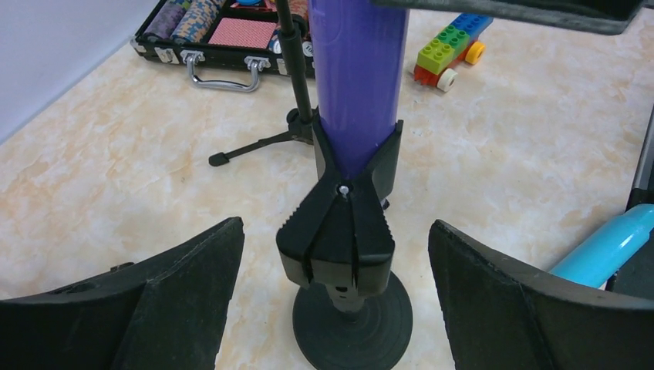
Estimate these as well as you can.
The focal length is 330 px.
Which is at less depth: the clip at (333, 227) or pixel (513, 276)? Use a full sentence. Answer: Looking at the clip at (333, 227) and pixel (513, 276), what sits nearer the lens is pixel (513, 276).
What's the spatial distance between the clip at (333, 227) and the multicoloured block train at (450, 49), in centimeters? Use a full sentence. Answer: The 3D distance between the clip at (333, 227) and the multicoloured block train at (450, 49) comes to 36.5 cm.
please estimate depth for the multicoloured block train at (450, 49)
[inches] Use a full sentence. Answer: Along the camera's viewing axis, the multicoloured block train at (450, 49) is 15.8 in out.
